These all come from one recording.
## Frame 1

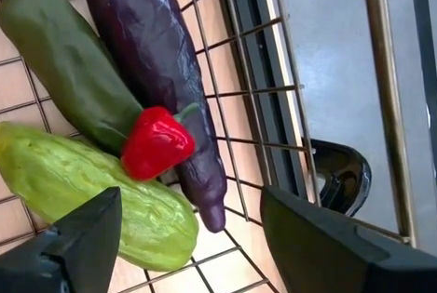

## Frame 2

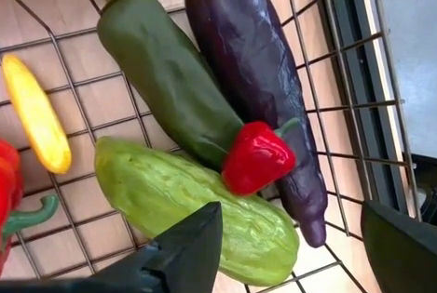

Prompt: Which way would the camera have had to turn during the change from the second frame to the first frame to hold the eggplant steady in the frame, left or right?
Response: left

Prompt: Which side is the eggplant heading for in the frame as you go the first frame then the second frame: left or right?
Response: right

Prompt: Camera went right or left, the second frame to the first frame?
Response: right

